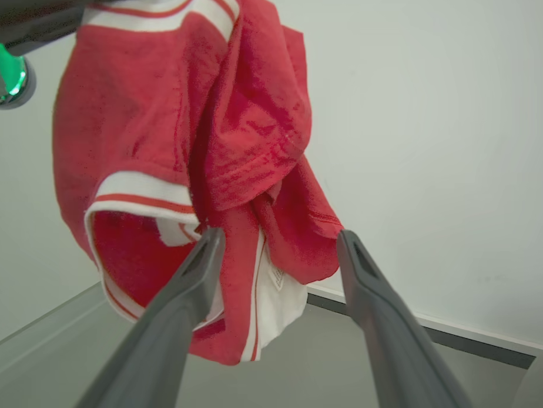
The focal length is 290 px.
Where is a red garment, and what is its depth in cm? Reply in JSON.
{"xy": [181, 121], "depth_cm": 11.0}
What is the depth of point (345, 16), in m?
0.523
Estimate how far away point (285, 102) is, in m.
0.140
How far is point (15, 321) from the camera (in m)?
0.639
